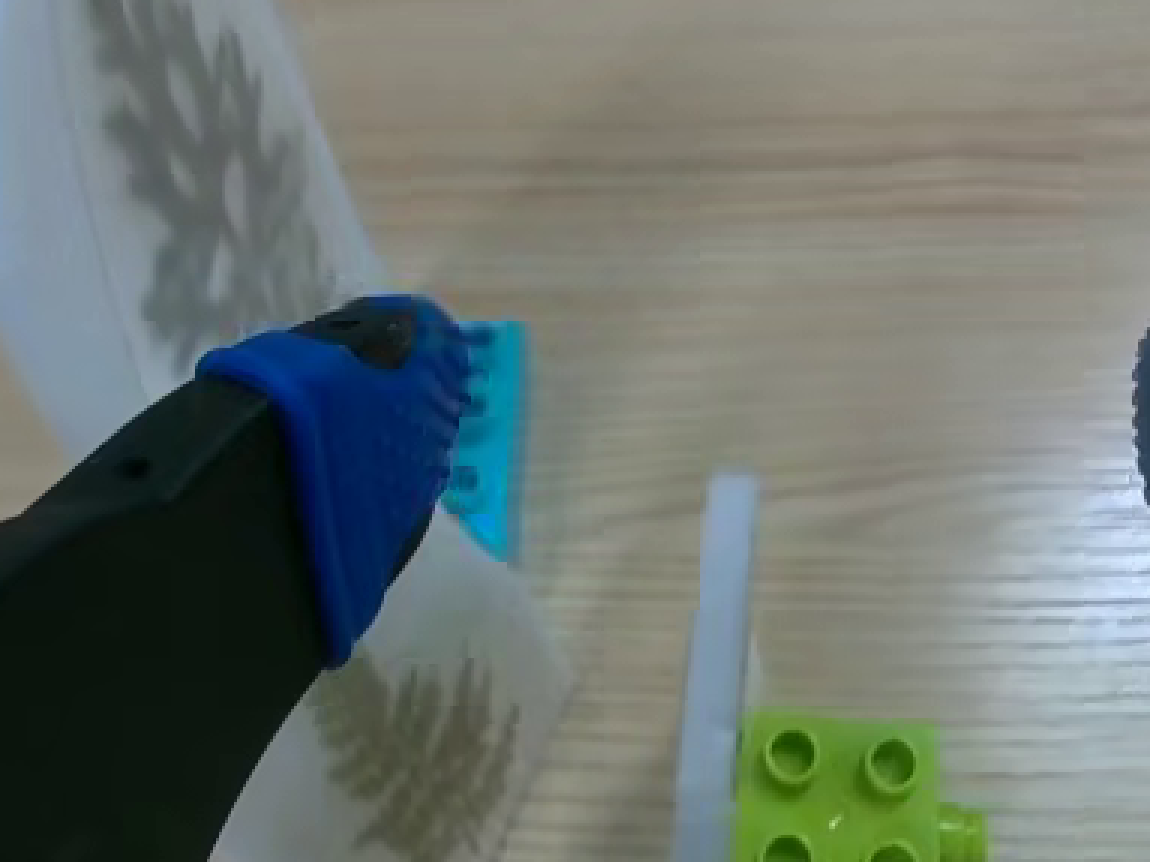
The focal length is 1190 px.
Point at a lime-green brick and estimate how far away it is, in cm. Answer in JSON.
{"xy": [851, 845], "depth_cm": 18.5}
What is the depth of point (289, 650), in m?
0.099
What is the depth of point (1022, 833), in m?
0.202
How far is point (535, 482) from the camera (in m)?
0.250
